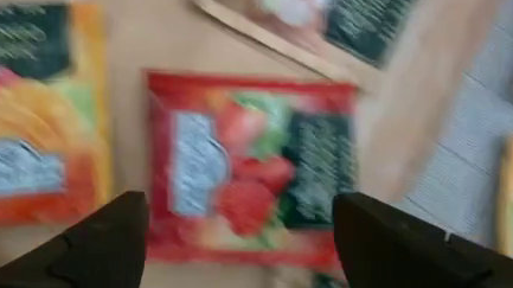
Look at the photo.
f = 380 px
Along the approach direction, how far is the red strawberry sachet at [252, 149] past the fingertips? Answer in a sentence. The axial distance from the jaws to the red strawberry sachet at [252, 149] is 1.1 inches.
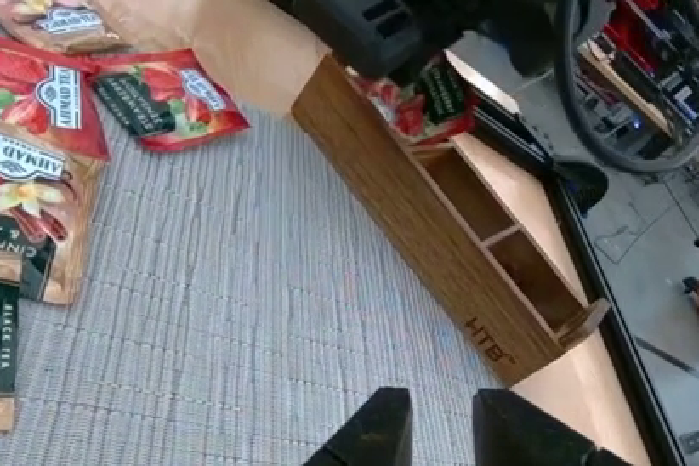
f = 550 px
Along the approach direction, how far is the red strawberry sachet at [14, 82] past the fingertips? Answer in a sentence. The axial distance from the jaws to the red strawberry sachet at [14, 82] is 6.5 inches.
